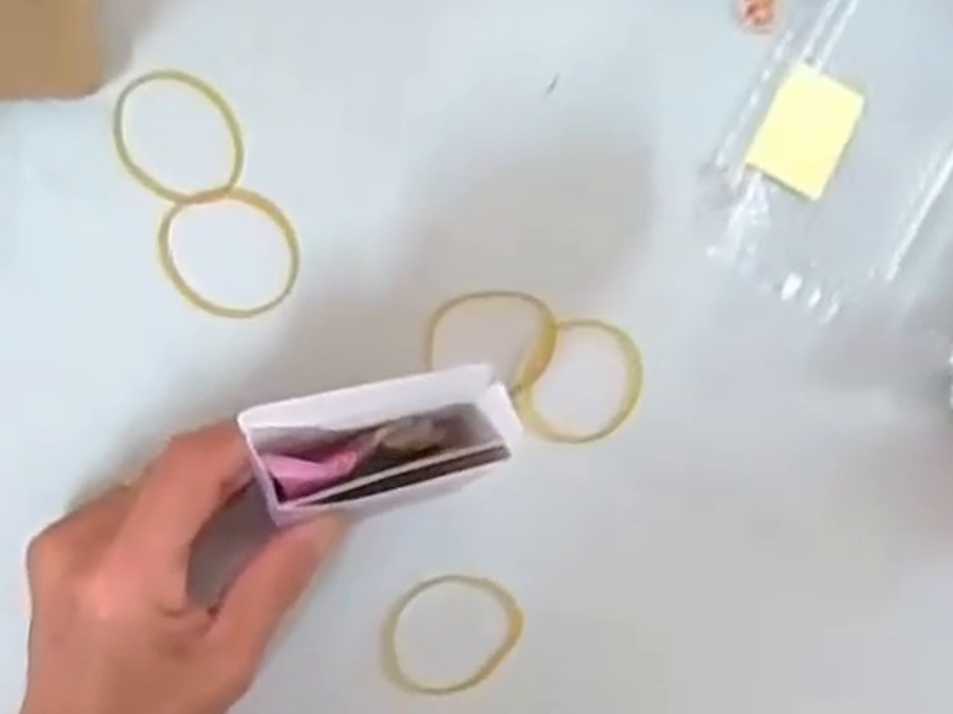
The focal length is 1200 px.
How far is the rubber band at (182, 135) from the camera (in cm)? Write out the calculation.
Endpoints: (111, 139), (245, 139)
True size: about 4.4 cm
Size in pixels = 245 - 111 = 134 px
Distance = focal length * true size / size in pixels = 1200 * 4.4 / 134 = 39.4 cm
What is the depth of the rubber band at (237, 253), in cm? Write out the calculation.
Endpoints: (156, 253), (301, 253)
True size: about 4.8 cm
Size in pixels = 301 - 156 = 145 px
Distance = focal length * true size / size in pixels = 1200 * 4.8 / 145 = 39.7 cm
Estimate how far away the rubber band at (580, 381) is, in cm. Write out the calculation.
Endpoints: (515, 387), (644, 386)
True size: about 4.5 cm
Size in pixels = sqrt((644 - 515)^2 + (387 - 386)^2) = 129 px
Distance = focal length * true size / size in pixels = 1200 * 4.5 / 129 = 41.9 cm
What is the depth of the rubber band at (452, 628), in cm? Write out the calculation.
Endpoints: (380, 634), (524, 634)
True size: about 5.0 cm
Size in pixels = 524 - 380 = 144 px
Distance = focal length * true size / size in pixels = 1200 * 5.0 / 144 = 41.7 cm
